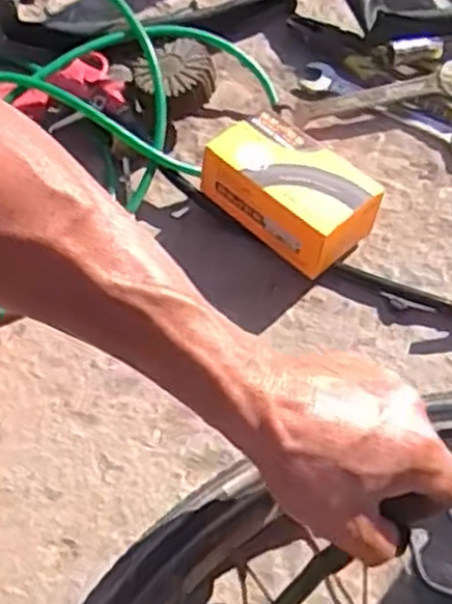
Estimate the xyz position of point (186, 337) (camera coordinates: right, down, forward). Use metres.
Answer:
(-0.019, 0.017, 0.377)

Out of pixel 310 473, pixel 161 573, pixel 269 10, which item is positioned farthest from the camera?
pixel 269 10

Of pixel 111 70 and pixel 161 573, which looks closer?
pixel 161 573

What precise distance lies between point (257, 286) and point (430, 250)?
14.3 cm

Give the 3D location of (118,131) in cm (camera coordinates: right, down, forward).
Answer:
(-8.7, -13.8, 64.4)

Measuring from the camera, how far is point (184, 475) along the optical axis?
1.818 ft

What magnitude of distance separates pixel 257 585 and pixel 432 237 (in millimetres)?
303

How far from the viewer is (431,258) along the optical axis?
638mm

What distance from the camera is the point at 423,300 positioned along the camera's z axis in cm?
60.9

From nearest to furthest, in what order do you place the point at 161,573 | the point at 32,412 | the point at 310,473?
1. the point at 310,473
2. the point at 161,573
3. the point at 32,412

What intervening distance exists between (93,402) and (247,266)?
158mm

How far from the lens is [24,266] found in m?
0.371

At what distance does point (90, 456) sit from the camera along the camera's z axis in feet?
1.849

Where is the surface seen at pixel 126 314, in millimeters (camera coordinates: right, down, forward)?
(-47, 6, 377)

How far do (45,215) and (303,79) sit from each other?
0.445 meters

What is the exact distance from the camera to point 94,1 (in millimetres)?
799

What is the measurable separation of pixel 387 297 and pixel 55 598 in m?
0.315

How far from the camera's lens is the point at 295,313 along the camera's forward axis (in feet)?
2.017

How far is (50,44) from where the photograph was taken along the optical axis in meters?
0.756

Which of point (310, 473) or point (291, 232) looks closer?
point (310, 473)

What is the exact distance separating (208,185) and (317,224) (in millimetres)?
105

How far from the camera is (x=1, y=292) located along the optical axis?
0.385 meters
